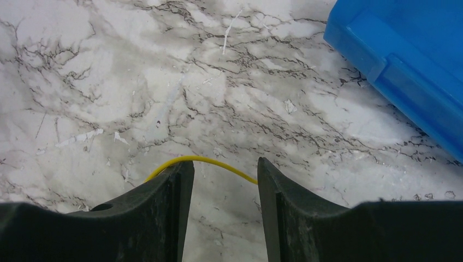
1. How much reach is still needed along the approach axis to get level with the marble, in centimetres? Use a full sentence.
Projected onto the approach axis, the distance from the fingertips to the marble comes to 9.0 cm.
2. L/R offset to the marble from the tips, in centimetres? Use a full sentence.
In the left-right direction, the marble is displaced from the claw by 9.2 cm left.
